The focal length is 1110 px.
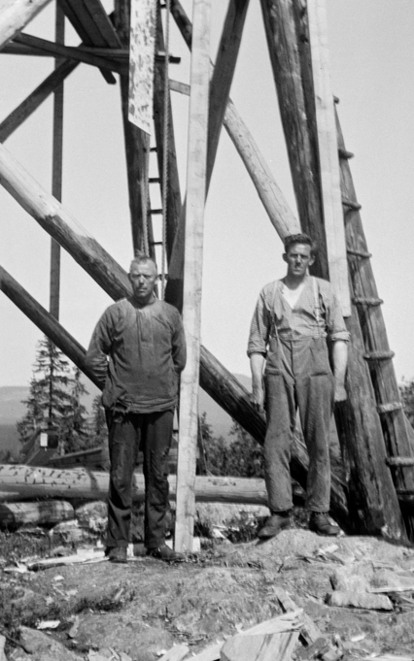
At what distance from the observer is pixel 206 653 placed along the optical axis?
530 cm

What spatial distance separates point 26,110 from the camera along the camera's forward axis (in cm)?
1262

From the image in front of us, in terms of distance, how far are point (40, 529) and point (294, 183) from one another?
12.3 ft

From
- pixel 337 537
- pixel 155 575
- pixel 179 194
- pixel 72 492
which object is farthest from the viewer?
pixel 179 194

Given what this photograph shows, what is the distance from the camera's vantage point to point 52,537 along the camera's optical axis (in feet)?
29.6

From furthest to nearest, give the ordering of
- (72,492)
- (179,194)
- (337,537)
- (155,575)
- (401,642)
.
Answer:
1. (179,194)
2. (72,492)
3. (337,537)
4. (155,575)
5. (401,642)

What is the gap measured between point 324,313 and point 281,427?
3.06ft

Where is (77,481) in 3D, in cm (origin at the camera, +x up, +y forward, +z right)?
(-133, 963, -113)

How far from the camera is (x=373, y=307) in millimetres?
9200

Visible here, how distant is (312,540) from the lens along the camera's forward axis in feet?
26.0

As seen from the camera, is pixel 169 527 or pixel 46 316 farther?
pixel 46 316

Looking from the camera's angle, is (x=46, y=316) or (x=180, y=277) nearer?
(x=180, y=277)

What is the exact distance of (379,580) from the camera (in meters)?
7.11

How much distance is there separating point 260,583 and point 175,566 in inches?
34.7

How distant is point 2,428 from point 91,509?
26165mm

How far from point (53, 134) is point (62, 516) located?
16.3ft

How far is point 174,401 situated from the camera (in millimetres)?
7979

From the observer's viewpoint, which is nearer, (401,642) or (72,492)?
(401,642)

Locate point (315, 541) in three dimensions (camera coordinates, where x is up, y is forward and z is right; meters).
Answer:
(-1.52, 7.94, 0.78)

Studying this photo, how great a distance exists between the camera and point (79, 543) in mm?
8895

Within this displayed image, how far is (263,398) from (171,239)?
3.36 meters

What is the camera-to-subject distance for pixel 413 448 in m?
9.17

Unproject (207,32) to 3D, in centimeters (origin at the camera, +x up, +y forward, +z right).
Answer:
(228, 854, 0)
